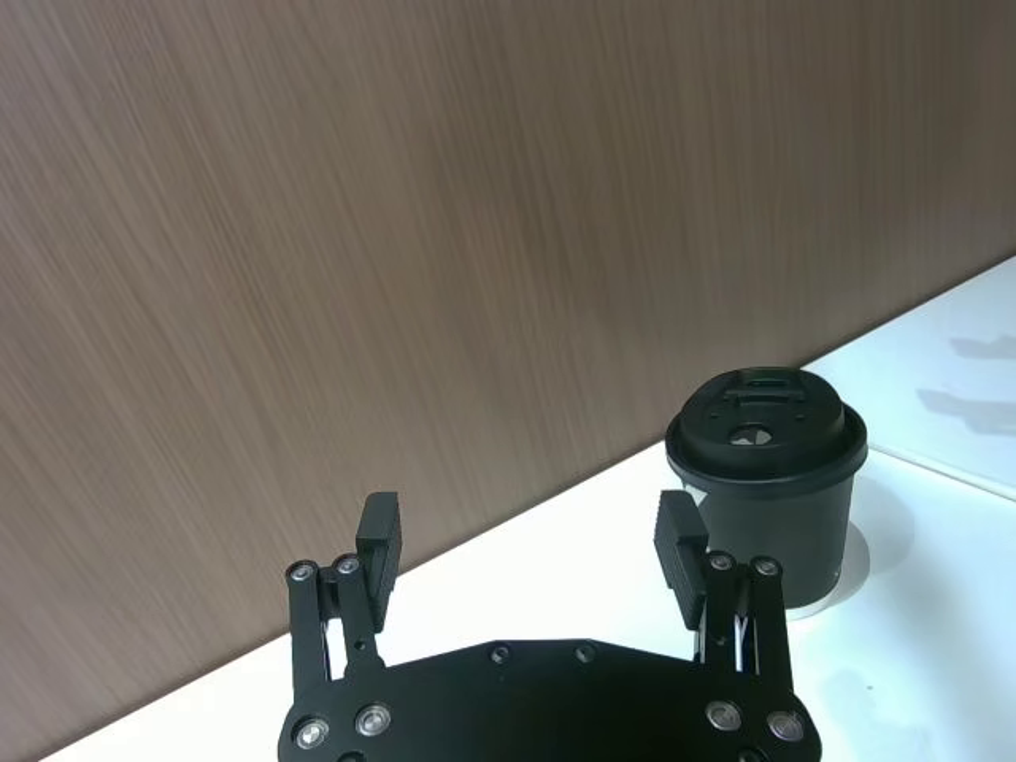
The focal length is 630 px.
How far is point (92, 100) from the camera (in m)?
0.28
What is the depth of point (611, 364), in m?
0.45
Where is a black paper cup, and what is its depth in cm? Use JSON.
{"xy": [767, 440], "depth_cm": 27.1}
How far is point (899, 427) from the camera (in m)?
0.42
